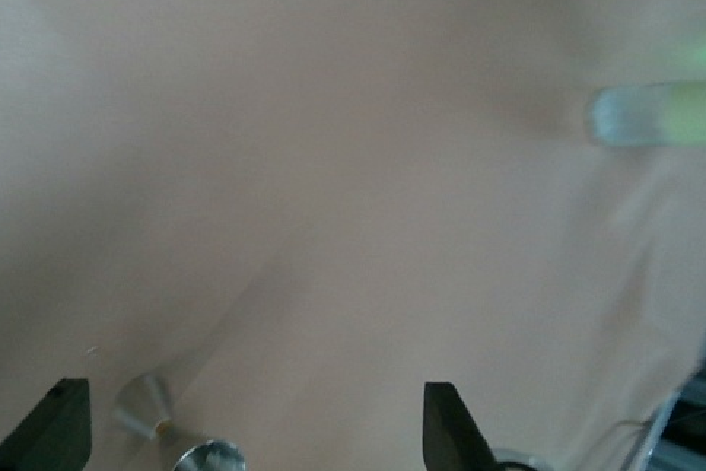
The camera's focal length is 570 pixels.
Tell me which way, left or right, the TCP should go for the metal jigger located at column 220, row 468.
left
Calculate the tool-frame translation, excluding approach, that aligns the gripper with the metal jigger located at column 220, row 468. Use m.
left: 0.035 metres, down: 0.127 metres
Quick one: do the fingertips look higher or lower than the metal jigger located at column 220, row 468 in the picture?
higher
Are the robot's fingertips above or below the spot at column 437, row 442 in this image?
above
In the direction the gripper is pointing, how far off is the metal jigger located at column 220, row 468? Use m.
0.161 metres
